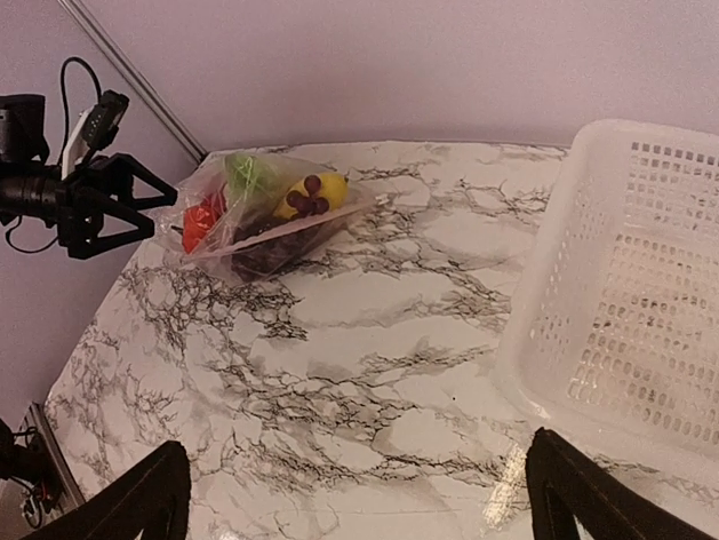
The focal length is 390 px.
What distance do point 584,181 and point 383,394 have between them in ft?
0.844

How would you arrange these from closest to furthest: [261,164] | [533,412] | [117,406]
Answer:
[533,412], [261,164], [117,406]

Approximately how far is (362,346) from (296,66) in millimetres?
431

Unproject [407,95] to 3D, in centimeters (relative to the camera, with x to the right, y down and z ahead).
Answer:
(6.7, -24.1, 50.8)

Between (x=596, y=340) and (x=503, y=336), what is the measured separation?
0.130m

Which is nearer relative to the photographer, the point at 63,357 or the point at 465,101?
the point at 465,101

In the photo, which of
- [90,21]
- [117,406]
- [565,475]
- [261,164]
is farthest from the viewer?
[90,21]

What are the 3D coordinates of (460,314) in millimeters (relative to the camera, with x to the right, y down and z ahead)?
(96, 42, 369)

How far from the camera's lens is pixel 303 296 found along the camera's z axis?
0.468 metres

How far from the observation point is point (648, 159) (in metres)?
0.275

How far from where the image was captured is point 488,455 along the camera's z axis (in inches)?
11.14

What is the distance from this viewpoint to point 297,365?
41.3 centimetres

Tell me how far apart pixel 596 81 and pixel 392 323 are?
0.350m

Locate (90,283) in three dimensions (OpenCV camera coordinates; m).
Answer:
(-0.597, 0.030, 0.738)

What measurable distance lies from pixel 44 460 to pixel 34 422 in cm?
15.6

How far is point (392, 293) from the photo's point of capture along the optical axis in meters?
0.416

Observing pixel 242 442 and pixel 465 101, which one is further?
pixel 465 101

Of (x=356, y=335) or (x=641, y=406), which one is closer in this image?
(x=641, y=406)

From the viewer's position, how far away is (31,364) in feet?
2.068

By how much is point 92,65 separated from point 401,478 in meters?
0.958

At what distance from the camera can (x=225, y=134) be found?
804 millimetres

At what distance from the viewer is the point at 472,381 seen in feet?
1.068

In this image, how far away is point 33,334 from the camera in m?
0.634
